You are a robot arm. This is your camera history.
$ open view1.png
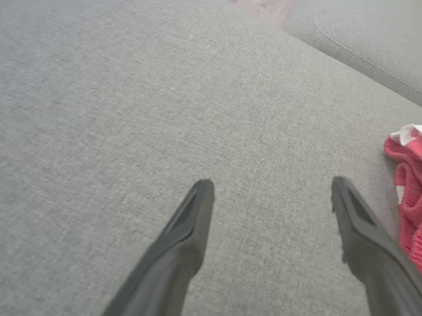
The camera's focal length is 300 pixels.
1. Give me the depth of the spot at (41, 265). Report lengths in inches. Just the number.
5
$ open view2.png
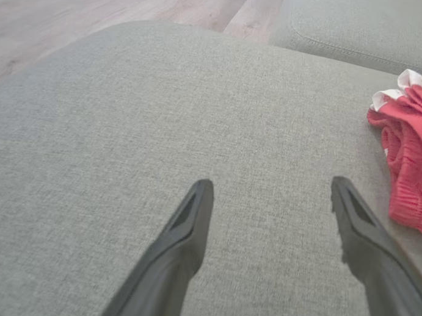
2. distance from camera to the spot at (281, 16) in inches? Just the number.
27
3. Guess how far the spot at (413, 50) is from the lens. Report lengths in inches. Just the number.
21
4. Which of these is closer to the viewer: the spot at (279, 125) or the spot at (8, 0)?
spot at (279, 125)
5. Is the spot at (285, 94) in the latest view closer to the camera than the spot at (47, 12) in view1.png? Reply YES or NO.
NO
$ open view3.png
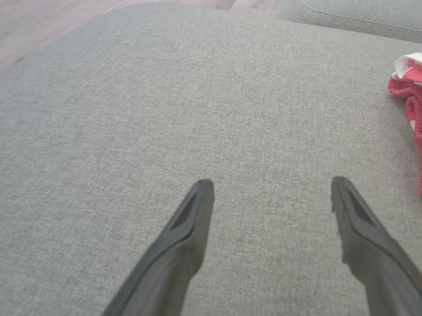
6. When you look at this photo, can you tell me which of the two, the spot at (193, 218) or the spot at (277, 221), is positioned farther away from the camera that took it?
spot at (277, 221)
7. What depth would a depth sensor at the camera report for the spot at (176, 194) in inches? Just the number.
7
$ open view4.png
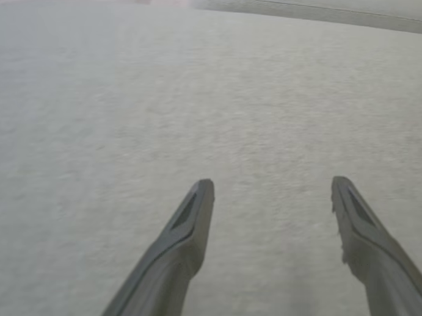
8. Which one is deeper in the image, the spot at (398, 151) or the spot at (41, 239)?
spot at (398, 151)
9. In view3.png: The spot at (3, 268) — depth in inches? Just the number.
6
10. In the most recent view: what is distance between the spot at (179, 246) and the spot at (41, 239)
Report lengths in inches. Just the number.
4
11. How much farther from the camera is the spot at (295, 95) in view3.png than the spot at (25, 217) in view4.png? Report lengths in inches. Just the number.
3
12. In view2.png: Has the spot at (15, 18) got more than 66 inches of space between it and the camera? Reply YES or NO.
NO
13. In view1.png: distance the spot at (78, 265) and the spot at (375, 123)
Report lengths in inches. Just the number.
10
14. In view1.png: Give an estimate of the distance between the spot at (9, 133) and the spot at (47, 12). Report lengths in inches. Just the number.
5
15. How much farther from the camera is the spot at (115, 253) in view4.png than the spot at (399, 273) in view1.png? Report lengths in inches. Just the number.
3
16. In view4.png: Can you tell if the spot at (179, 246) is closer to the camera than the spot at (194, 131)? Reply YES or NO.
YES
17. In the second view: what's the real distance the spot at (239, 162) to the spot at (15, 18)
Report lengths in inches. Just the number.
54
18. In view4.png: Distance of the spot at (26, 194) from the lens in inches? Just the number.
6
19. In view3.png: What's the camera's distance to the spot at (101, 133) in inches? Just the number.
8
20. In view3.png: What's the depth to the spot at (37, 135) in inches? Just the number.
9
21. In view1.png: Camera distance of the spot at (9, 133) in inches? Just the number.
7
